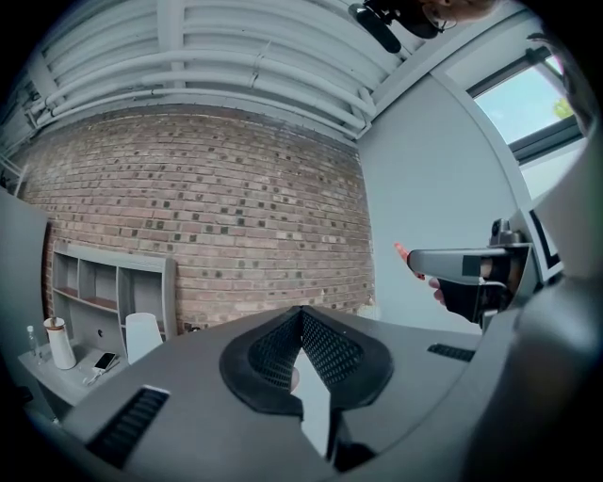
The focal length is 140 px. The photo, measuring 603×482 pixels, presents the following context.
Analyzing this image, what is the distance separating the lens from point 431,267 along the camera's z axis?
0.375ft

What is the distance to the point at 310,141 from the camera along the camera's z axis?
3.535ft

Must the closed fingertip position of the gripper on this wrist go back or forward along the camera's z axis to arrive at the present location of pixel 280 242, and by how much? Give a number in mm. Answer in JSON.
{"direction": "forward", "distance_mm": 720}

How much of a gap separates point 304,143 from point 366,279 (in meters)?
1.22

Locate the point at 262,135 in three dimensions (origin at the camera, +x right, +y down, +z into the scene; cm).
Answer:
(-27.3, -77.4, 90.4)

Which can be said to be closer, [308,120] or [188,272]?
[188,272]

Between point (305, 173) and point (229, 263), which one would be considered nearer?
point (229, 263)

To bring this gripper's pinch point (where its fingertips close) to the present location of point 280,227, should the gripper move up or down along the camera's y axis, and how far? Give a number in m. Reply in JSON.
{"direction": "up", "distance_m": 0.123}

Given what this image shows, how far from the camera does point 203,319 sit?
59.1 centimetres

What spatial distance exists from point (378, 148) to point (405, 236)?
34.29 inches

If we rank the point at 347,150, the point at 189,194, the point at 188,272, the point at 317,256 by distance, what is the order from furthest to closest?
the point at 347,150
the point at 317,256
the point at 189,194
the point at 188,272

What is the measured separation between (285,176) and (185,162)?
0.65m

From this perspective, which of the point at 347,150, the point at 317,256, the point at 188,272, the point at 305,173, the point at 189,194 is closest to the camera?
the point at 188,272

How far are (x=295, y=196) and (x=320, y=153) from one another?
515mm

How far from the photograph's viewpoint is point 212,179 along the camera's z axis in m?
0.72

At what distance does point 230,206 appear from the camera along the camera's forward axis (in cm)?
74.5

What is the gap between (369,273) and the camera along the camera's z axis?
1086 mm

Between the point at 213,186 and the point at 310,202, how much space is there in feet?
2.04

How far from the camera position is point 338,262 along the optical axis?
97.6cm

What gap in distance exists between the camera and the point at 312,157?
1.05 m

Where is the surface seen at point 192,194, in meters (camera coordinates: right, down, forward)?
(-0.592, -0.249, 0.666)

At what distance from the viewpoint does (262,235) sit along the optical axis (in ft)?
2.60

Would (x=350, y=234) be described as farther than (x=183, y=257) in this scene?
Yes

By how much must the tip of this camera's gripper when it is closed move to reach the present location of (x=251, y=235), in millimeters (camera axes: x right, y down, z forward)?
(-275, -71, 658)

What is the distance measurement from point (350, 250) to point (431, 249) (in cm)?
57.6

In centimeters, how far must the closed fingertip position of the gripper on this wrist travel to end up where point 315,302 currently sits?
82.7

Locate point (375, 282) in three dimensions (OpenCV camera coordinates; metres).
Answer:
(0.648, 0.375, 1.097)
